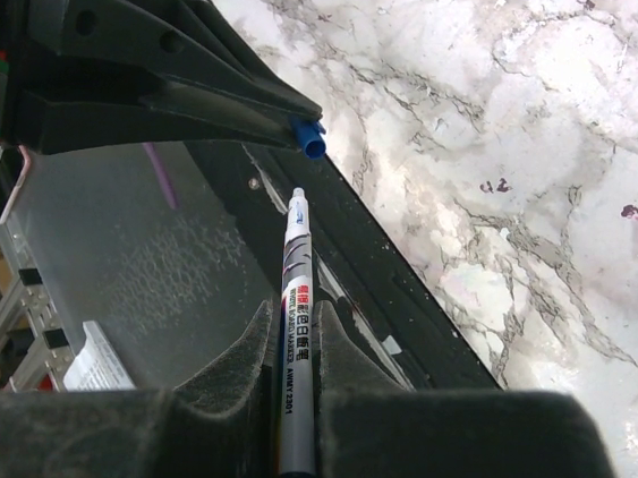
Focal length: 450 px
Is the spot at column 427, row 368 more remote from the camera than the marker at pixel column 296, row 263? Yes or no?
Yes

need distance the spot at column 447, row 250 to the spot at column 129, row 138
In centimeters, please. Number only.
24

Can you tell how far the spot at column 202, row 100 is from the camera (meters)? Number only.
0.19

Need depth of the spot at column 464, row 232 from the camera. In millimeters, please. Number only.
334

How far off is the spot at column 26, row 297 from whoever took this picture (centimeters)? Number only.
70

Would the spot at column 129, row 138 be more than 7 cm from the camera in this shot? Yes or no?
Yes

